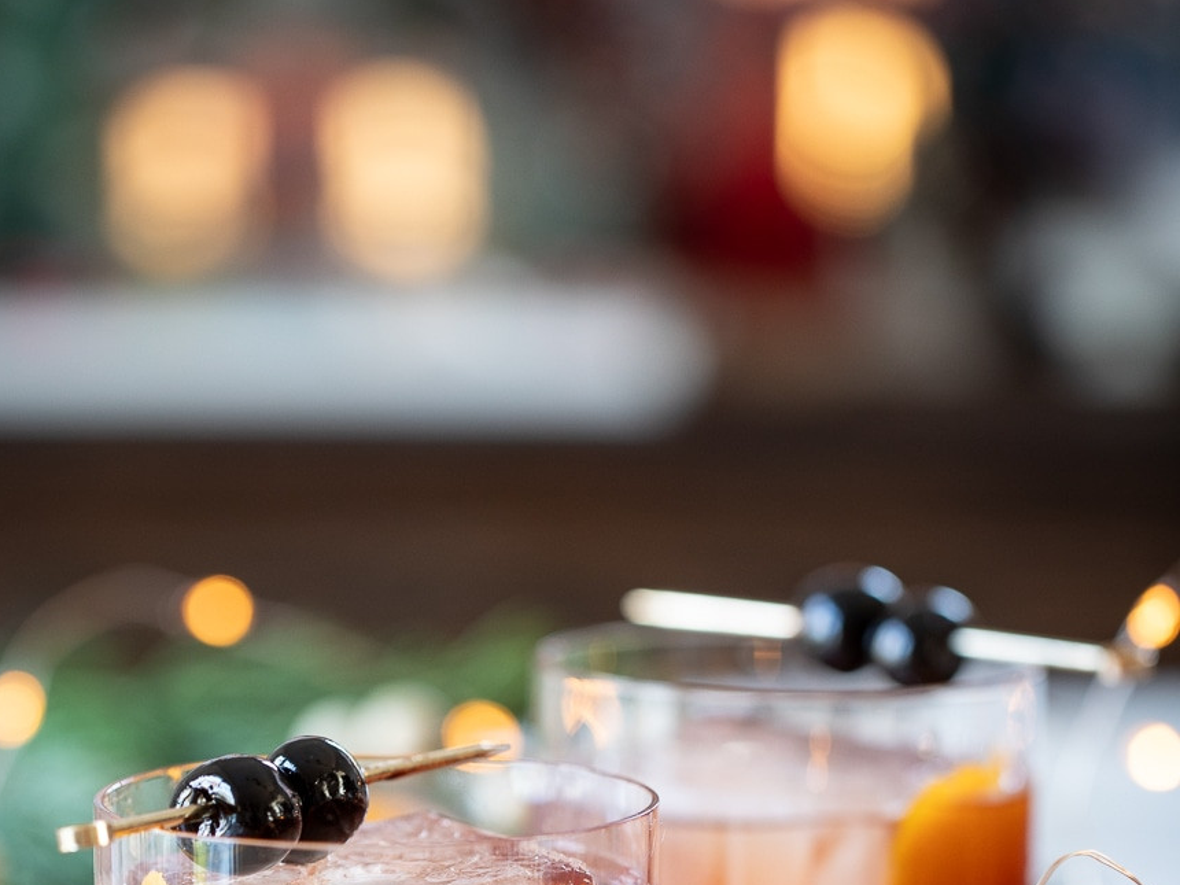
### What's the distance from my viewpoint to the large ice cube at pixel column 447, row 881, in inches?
I'd say 20.9in.

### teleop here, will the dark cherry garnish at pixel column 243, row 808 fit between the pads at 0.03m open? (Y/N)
Y.

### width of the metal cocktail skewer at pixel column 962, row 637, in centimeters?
0.4cm or so.

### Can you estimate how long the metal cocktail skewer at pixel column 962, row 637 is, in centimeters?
10.5cm end to end.

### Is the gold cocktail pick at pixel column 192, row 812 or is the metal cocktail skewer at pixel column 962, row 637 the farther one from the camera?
I'd go with the metal cocktail skewer.

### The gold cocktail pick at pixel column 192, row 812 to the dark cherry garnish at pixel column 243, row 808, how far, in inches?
~0.4in

